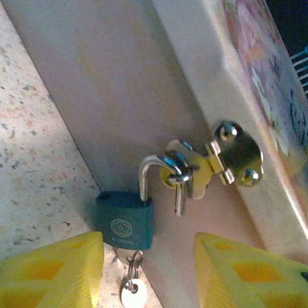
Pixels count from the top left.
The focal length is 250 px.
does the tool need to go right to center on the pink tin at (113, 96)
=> Nope
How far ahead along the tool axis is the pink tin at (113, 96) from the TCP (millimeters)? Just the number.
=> 38
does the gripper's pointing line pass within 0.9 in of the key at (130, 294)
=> Nope
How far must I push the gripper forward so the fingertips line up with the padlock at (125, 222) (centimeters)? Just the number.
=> 1.5
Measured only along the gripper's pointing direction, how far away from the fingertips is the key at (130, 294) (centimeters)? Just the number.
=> 1.2
